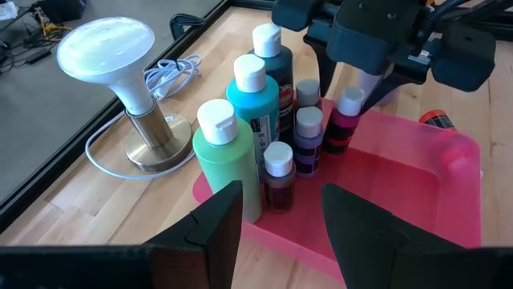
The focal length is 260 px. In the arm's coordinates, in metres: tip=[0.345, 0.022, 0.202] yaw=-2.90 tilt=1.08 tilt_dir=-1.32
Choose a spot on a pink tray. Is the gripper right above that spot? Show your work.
Pink tray: at (406, 167)
Going straight down, the gripper lands: below the picture
Offset right in the picture ≈ 0.174 m
Offset up in the picture ≈ 0.143 m
Picture right, in the arm's axes = (cos(yaw), sin(yaw)) = (cos(-2.90), sin(-2.90)) = (-0.971, -0.239)
Picture up, in the arm's axes = (-sin(yaw), cos(yaw)) = (0.239, -0.971)
Move = offset right × picture right + offset up × picture up = 0.174 × (-0.971, -0.239) + 0.143 × (0.239, -0.971) = (-0.135, -0.180) m
New position = tip + move = (0.345, 0.022) + (-0.135, -0.180) = (0.210, -0.158) m
Length of the move = √((-0.135)² + (-0.180)²) = 0.225 m
Lined up (within 0.02 m)? 0.225 ≥ 0.02, so no
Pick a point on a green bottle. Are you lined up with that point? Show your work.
Green bottle: at (223, 143)
Going straight down, the gripper lands: below the picture
Offset right in the picture ≈ -0.037 m
Offset up in the picture ≈ 0.071 m
Picture right, in the arm's axes = (cos(yaw), sin(yaw)) = (cos(-2.90), sin(-2.90)) = (-0.971, -0.239)
Picture up, in the arm's axes = (-sin(yaw), cos(yaw)) = (0.239, -0.971)
Move = offset right × picture right + offset up × picture up = -0.037 × (-0.971, -0.239) + 0.071 × (0.239, -0.971) = (0.053, -0.060) m
New position = tip + move = (0.345, 0.022) + (0.053, -0.060) = (0.398, -0.038) m
Length of the move = √(0.053² + (-0.060)²) = 0.080 m
Lined up (within 0.02 m)? 0.080 ≥ 0.02, so no
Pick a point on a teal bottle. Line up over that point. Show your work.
Teal bottle: at (252, 91)
Going straight down, the gripper lands: below the picture
Offset right in the picture ≈ -0.017 m
Offset up in the picture ≈ 0.128 m
Picture right, in the arm's axes = (cos(yaw), sin(yaw)) = (cos(-2.90), sin(-2.90)) = (-0.971, -0.239)
Picture up, in the arm's axes = (-sin(yaw), cos(yaw)) = (0.239, -0.971)
Move = offset right × picture right + offset up × picture up = -0.017 × (-0.971, -0.239) + 0.128 × (0.239, -0.971) = (0.047, -0.120) m
New position = tip + move = (0.345, 0.022) + (0.047, -0.120) = (0.392, -0.098) m
Length of the move = √(0.047² + (-0.120)²) = 0.129 m
Lined up before the move (within 0.02 m)? 0.129 ≥ 0.02, so no
